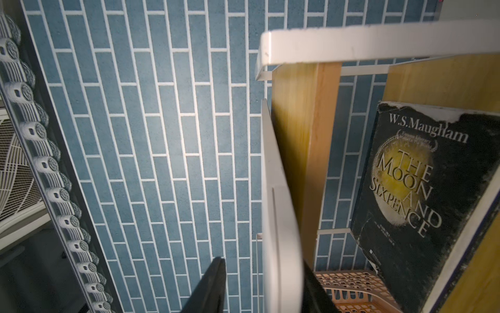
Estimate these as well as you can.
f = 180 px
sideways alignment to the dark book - right by 18.8cm
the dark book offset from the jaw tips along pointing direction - 8.8cm
